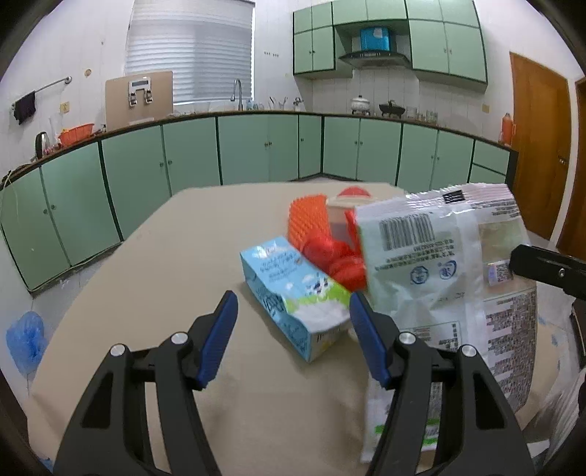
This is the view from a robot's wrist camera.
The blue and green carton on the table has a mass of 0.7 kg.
### Roughly how far is the spot seen at 342,216 from the light-blue milk carton seen at 293,293 in the actual scene? Answer in a sentence.
Measured point to point, the spot seen at 342,216 and the light-blue milk carton seen at 293,293 are 89 millimeters apart.

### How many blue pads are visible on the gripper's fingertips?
Two pads

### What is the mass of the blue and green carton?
The carton has a mass of 0.7 kg.

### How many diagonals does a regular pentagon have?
A regular pentagon has five diagonals.

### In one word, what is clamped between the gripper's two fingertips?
Nothing

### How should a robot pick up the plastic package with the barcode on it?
Grip it gently but securely, so that the thin plastic doesn't tear or slip.

### How far apart, point to point, are the spot at 269,225 and the spot at 256,374? Answer in a sentence.
The spot at 269,225 and the spot at 256,374 sit about 234 millimeters from each other.

